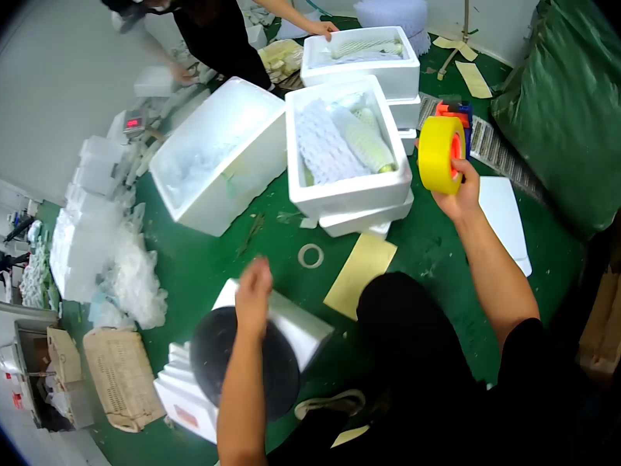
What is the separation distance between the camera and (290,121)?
0.557 meters

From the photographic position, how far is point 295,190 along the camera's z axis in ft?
1.649

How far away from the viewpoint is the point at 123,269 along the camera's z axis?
107.4 cm

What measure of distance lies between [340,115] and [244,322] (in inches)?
20.31

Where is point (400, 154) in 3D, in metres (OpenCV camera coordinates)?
(0.186, -0.163, 0.453)

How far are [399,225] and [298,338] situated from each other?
1.809 feet

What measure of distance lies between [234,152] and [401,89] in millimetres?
612

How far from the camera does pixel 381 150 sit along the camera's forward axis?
0.481 meters

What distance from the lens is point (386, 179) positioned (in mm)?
456

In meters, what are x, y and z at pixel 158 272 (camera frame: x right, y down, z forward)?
(-0.834, 0.219, 1.110)

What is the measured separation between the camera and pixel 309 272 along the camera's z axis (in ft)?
2.928

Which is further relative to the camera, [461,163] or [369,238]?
[369,238]

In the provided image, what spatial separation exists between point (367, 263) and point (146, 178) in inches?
61.54

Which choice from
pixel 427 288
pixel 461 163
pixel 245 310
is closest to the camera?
pixel 461 163

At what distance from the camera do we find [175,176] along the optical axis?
987 mm

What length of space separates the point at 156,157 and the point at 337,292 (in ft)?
3.337

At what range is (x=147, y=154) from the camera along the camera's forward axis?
136.3 cm

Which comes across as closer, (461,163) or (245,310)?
(461,163)

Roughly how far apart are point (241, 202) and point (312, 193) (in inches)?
22.78

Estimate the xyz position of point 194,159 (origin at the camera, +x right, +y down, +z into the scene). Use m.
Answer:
(-0.567, -0.362, 1.032)

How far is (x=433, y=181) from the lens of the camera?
0.313 meters

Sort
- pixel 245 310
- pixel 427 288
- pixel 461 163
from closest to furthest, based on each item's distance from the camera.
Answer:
pixel 461 163, pixel 245 310, pixel 427 288
